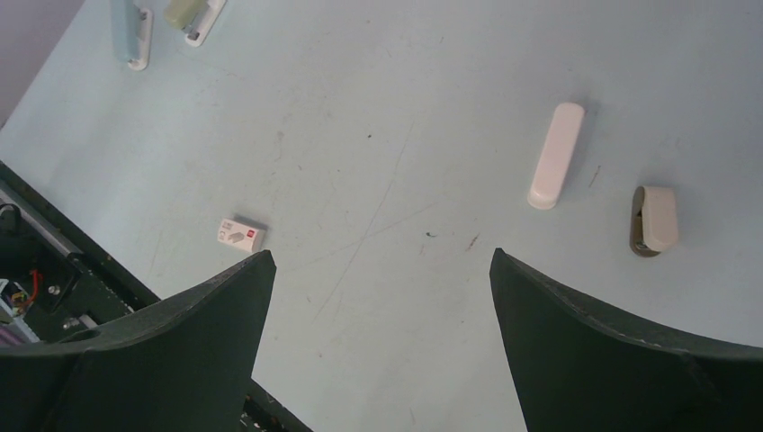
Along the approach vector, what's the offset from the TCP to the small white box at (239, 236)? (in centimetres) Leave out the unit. 19.7
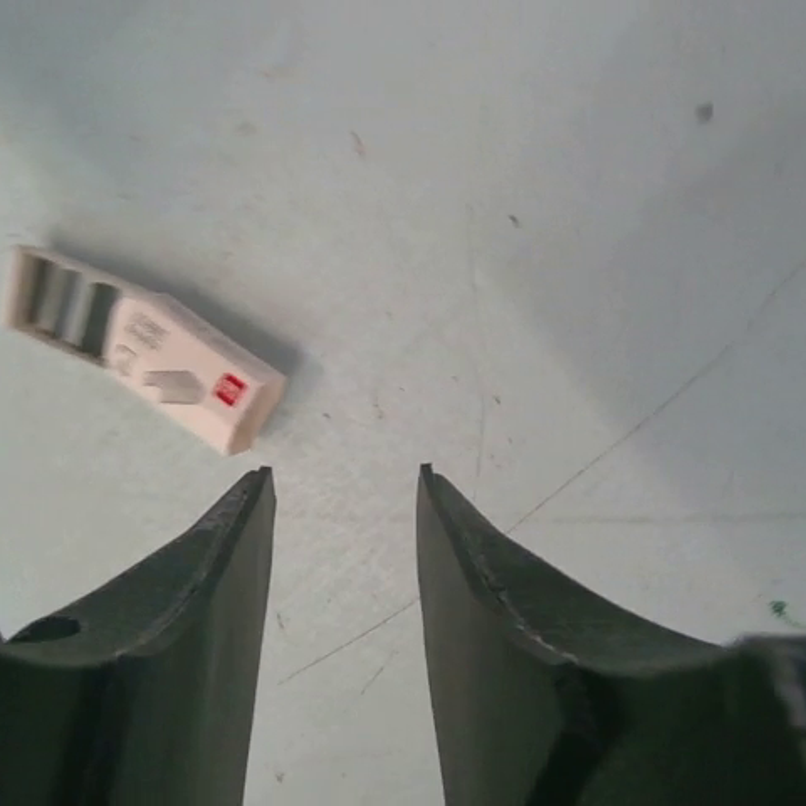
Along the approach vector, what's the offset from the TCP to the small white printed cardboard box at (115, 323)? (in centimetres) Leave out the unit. 9.0
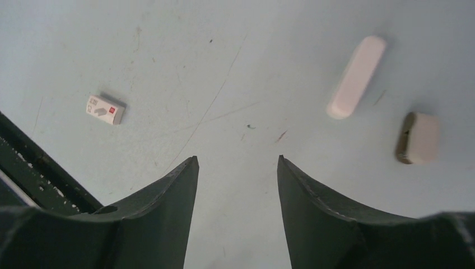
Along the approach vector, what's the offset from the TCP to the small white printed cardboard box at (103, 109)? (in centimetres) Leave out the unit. 18.6
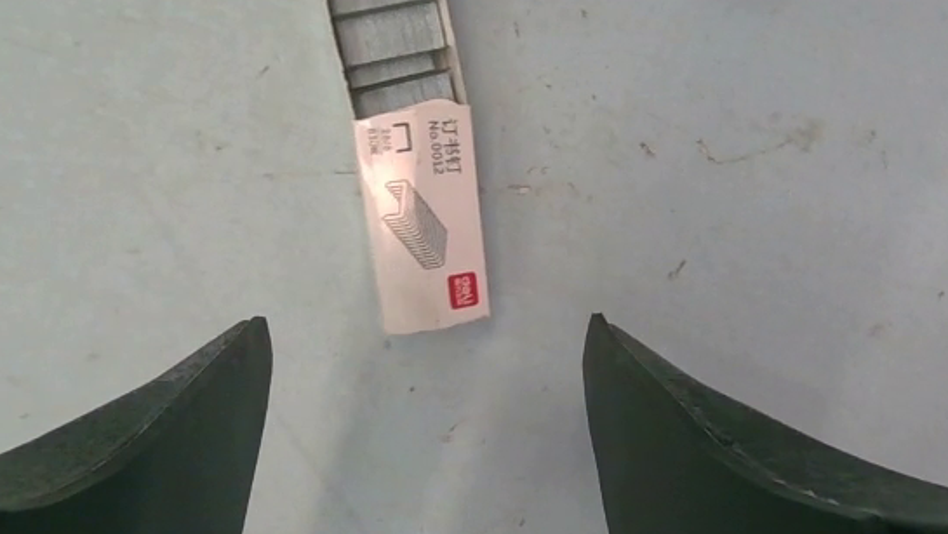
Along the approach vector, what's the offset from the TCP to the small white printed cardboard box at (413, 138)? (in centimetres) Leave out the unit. 5.5
